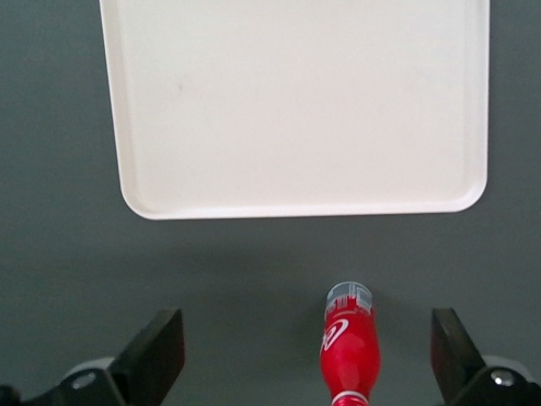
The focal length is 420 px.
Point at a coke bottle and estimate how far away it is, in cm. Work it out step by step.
Position in the image: (349, 351)
Opposite edges: (320, 357), (380, 357)
Size in pixels = 380 − 320 = 60 px
True size ≈ 5.1 cm
Depth = focal length × true size ÷ size in pixels = 420 × 5.1 ÷ 60 = 35.7 cm
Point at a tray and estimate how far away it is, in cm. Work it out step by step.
Position in the image: (298, 71)
Opposite edges: (109, 82), (488, 71)
Size in pixels = √((488 − 109)² + (82 − 71)²) = 379 px
True size ≈ 38.7 cm
Depth = focal length × true size ÷ size in pixels = 420 × 38.7 ÷ 379 = 42.9 cm
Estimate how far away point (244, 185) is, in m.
0.447
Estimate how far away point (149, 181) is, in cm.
44.9
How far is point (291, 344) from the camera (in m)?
0.474
